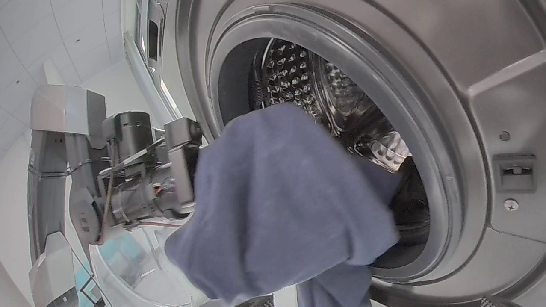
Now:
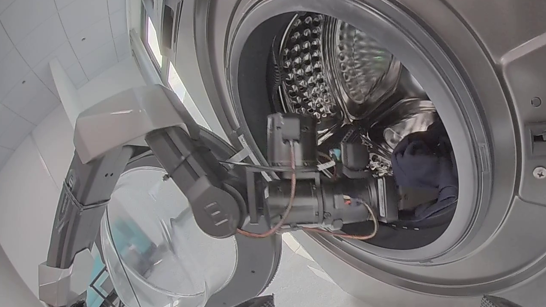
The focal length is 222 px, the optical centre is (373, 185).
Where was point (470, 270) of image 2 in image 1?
[448, 290]
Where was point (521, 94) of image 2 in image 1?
[489, 128]
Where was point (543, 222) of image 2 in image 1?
[516, 251]
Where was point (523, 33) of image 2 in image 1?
[491, 64]
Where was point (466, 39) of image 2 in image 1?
[431, 70]
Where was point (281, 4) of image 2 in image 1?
[252, 29]
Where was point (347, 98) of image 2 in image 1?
[335, 110]
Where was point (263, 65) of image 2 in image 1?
[244, 82]
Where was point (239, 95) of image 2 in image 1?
[221, 112]
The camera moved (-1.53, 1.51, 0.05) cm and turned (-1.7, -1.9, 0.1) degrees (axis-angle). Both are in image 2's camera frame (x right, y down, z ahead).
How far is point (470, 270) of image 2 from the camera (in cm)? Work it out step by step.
Same point in image 1: (448, 290)
Lens distortion: too large to triangulate
Estimated depth ≈ 20.8 cm
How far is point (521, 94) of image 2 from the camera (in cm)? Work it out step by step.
Same point in image 1: (489, 128)
Lens distortion: too large to triangulate
Estimated depth ≈ 9.2 cm
